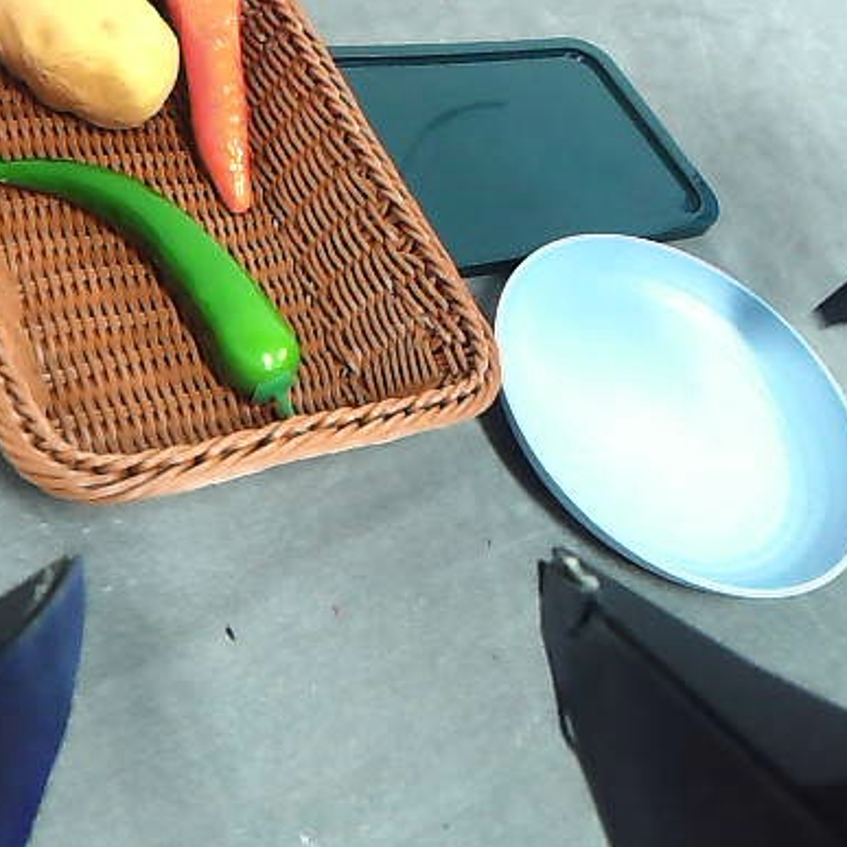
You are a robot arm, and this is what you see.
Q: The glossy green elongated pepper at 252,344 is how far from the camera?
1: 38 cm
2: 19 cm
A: 1
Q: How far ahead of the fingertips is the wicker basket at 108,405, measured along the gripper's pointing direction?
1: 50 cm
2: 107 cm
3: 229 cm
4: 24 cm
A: 4
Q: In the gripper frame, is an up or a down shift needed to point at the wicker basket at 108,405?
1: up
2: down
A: 2
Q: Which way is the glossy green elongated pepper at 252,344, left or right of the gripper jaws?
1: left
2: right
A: 1
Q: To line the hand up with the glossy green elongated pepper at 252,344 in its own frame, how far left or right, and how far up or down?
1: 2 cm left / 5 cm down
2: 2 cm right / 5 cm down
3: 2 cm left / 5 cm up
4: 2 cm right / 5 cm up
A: 1
